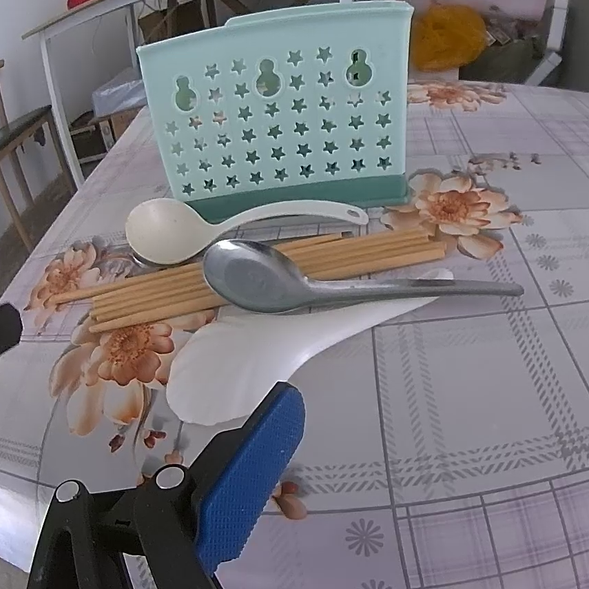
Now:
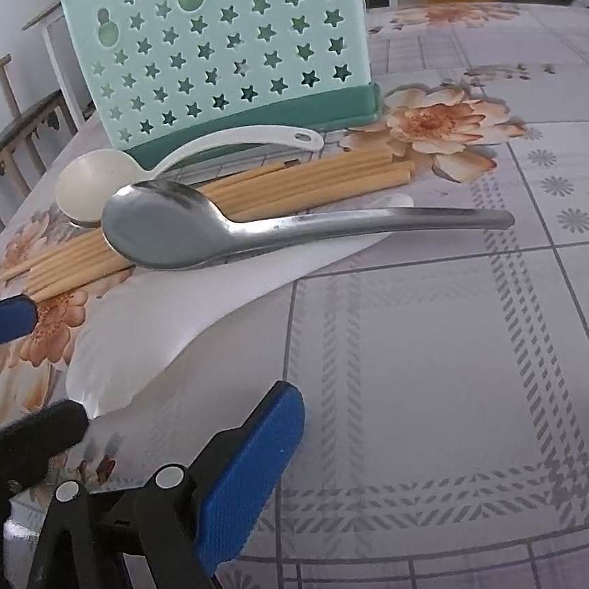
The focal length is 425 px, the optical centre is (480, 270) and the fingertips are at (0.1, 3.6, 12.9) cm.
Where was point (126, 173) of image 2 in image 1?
[191, 224]
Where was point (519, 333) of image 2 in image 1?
[531, 361]
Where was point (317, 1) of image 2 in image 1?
[373, 105]
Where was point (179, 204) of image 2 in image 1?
[269, 262]
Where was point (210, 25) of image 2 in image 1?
[282, 111]
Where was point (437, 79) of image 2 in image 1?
[448, 166]
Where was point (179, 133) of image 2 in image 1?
[240, 195]
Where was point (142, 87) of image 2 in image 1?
[211, 151]
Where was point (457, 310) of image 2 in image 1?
[490, 348]
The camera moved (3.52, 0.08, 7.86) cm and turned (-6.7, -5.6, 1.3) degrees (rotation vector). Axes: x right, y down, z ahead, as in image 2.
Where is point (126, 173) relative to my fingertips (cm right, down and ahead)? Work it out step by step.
Same point in image 1: (191, 224)
Lens distortion: too large to triangulate
Depth ≈ 18.7 cm
Right of the camera ≈ -21.7 cm
Down from the camera ≈ -5.9 cm
Offset = (right, down, depth) − fingertips = (-21.7, -5.9, 18.7) − (0.1, 3.6, 12.9) = (-21.8, -9.5, 5.8) cm
Is that point where the fingertips would close? no
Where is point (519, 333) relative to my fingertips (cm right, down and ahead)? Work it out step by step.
Same point in image 1: (531, 361)
Lens distortion: small
Without the rotation = (531, 361) rotated by (6.7, 5.6, -1.3) degrees = (574, 309)
Disparity in x = 574 − 519 = 55 px
Pixels from centre = 574 − 480 = 94 px
Depth = (focal length × move right − pixels from centre × move ahead) ÷ disparity = (425 × 3.52 − 94 × 7.86) ÷ 55 = (1496 − 738.84) ÷ 55 = 757.16 ÷ 55 = 13.8 cm
Right of the camera = (x − centre x) × depth ÷ focal length = (519 − 480) × 13.8 ÷ 425 = 1.3 cm
Down from the camera = (y − centre y) × depth ÷ focal length = (333 − 270) × 13.8 ÷ 425 = 2.0 cm
Offset = (right, down, depth) − fingertips = (1.3, 2.0, 13.8) − (0.1, 3.6, 12.9) = (1.2, -1.6, 0.9) cm
Is that point where the fingertips would close? maybe
